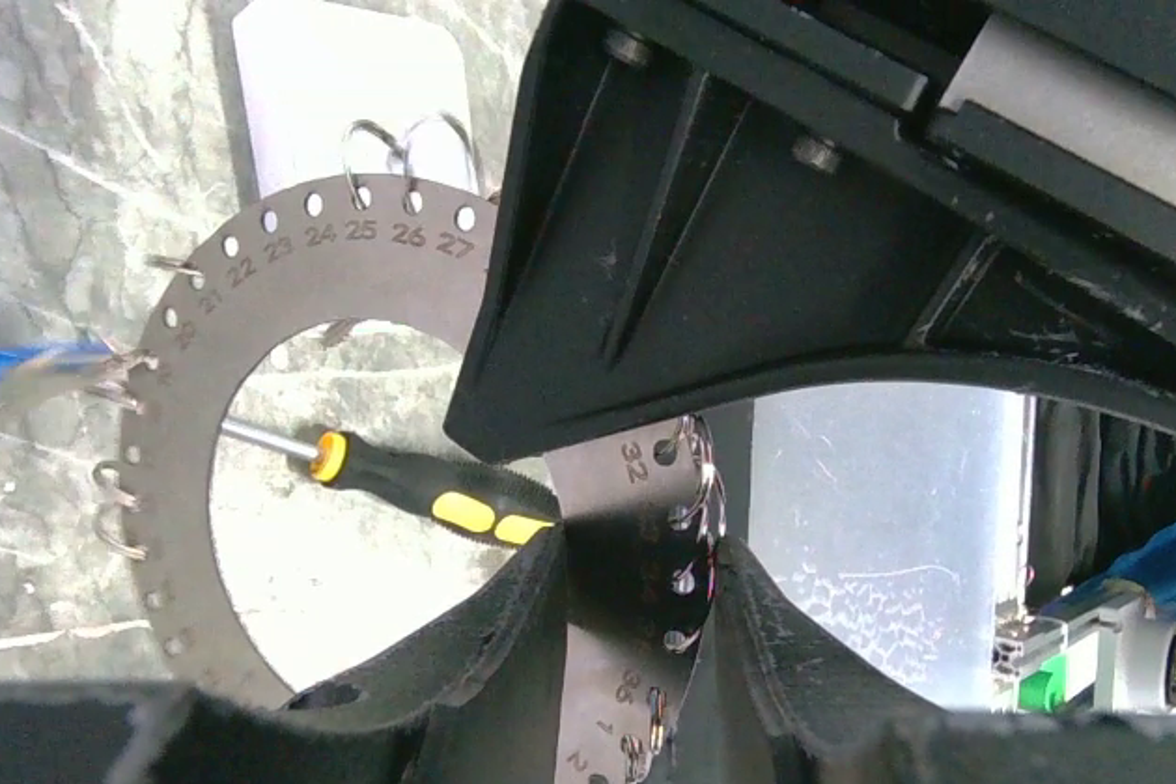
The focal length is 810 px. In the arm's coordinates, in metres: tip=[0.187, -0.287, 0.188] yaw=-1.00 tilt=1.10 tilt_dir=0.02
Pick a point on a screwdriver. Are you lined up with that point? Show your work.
Screwdriver: at (480, 499)
Going straight down, the gripper lands at: (285, 492)
Gap right in the picture: about 0.061 m
Gap up in the picture: about -0.003 m
Picture right, in the arm's axes = (cos(yaw), sin(yaw)) = (cos(-1.00), sin(-1.00)) = (0.540, -0.841)
Picture up, in the arm's axes = (-sin(yaw), cos(yaw)) = (0.841, 0.540)
Move = gap right * picture right + gap up * picture up = 0.061 * (0.540, -0.841) + (-0.003) * (0.841, 0.540) = (0.030, -0.053) m
New position = tip + move = (0.187, -0.287) + (0.030, -0.053) = (0.217, -0.340) m
Length of the move = sqrt(0.030^2 + (-0.053)^2) = 0.061 m
Lined up (within 0.02 m)? 0.061 >= 0.02, so no
